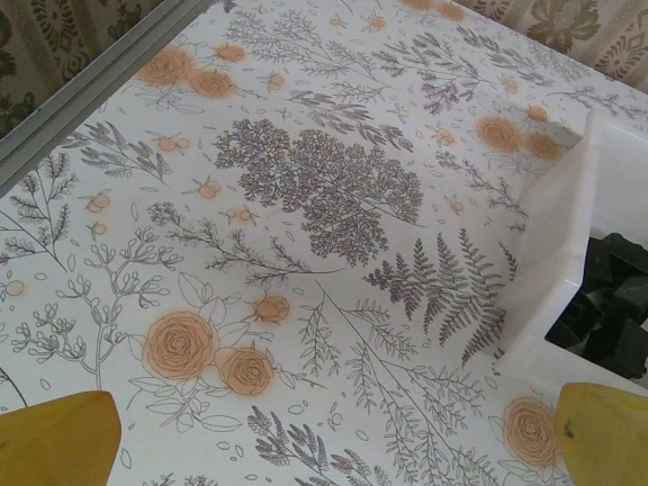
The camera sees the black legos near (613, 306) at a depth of 28.5 cm.
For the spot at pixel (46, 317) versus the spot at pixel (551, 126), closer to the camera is the spot at pixel (46, 317).
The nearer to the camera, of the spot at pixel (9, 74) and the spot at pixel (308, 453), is the spot at pixel (308, 453).
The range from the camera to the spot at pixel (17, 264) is 25.2 cm.
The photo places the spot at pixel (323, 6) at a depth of 41.3 cm.
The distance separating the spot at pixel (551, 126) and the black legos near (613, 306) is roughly 18.5 cm.
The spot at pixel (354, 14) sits 41.7 cm from the camera.
